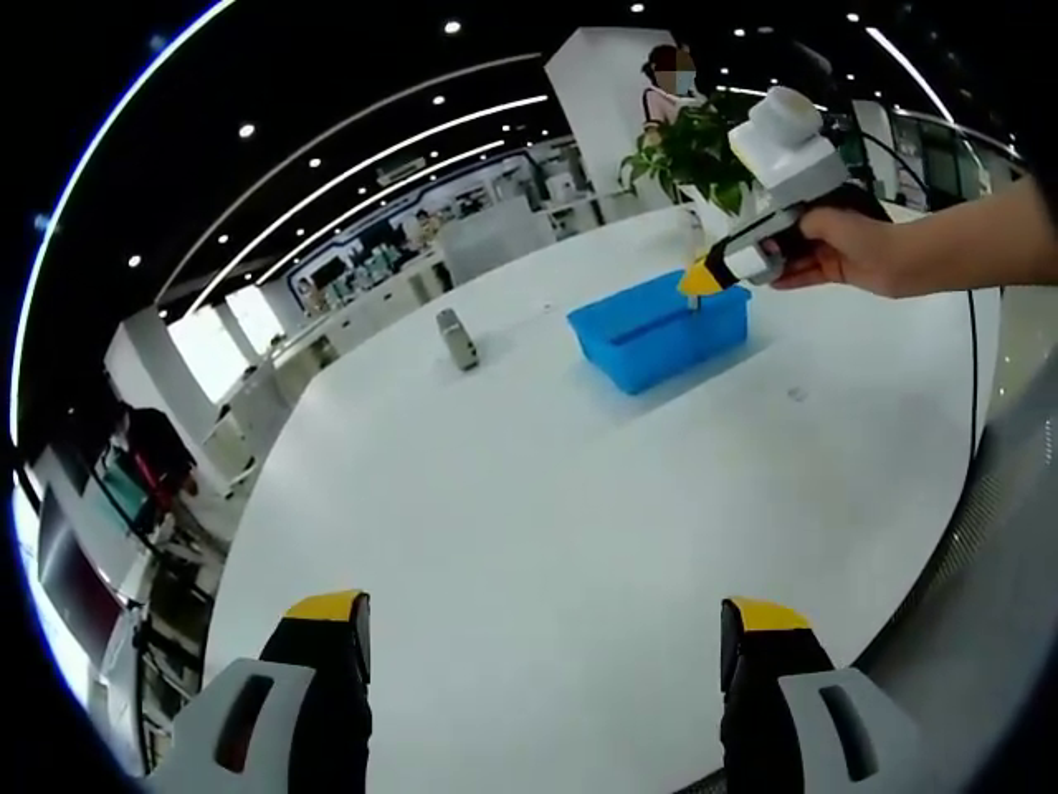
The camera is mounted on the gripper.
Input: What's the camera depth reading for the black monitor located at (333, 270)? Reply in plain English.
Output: 4.087 m or so.
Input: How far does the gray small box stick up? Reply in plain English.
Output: It stands 0.067 m high.
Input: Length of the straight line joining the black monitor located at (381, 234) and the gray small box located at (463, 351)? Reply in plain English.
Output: approx 5.212 m
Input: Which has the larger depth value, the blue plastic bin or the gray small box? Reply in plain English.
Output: The gray small box is more distant.
